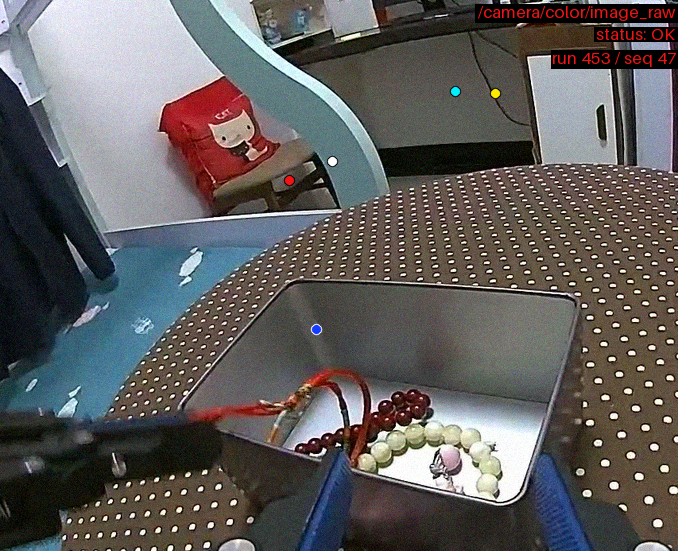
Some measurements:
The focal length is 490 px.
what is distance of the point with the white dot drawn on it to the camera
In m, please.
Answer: 0.88 m
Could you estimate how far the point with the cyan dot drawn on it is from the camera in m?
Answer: 2.17 m
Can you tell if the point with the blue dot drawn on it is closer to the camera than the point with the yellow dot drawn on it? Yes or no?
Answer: yes
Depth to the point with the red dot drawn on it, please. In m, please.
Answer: 1.85 m
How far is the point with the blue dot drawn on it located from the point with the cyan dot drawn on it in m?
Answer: 2.18 m
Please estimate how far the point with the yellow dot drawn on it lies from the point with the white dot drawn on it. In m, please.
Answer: 1.52 m
